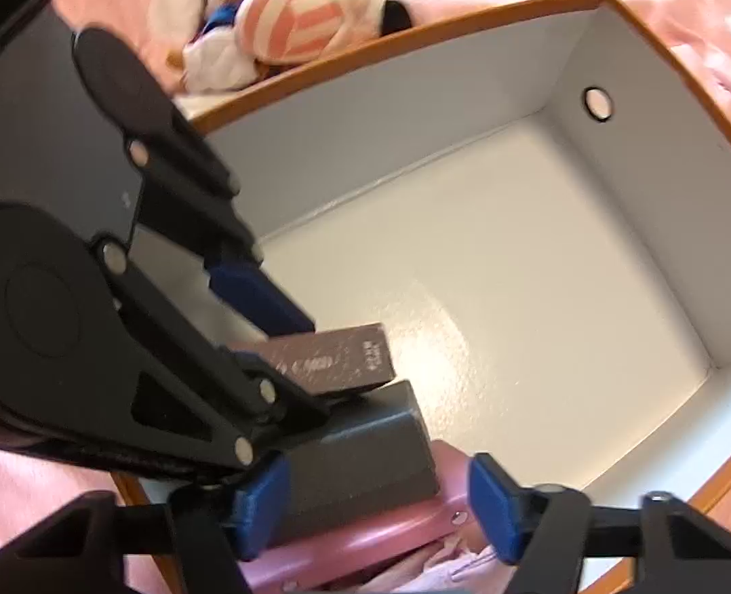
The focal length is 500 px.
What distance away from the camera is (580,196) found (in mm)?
332

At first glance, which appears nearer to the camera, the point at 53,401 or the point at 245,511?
the point at 53,401

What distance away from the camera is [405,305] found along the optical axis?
0.993 ft

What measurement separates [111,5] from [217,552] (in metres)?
0.41

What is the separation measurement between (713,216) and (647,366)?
0.351 feet

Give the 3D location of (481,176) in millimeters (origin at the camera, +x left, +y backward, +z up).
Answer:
(-77, -332, 82)

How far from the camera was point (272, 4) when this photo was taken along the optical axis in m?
0.30

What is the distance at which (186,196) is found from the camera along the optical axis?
132mm

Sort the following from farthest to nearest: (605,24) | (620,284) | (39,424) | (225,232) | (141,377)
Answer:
(620,284)
(605,24)
(225,232)
(141,377)
(39,424)

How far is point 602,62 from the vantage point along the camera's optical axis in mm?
284

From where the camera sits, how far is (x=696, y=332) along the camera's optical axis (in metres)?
0.30

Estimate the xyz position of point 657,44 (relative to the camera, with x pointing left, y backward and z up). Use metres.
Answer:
(-0.168, -0.237, 0.153)

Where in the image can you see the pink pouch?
(348, 553)

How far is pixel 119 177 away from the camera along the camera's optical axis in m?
0.10

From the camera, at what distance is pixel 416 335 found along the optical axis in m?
0.30

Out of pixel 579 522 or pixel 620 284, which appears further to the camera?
pixel 620 284

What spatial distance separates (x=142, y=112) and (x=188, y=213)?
0.103 feet

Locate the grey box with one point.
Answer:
[361,463]

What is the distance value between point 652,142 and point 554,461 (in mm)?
213
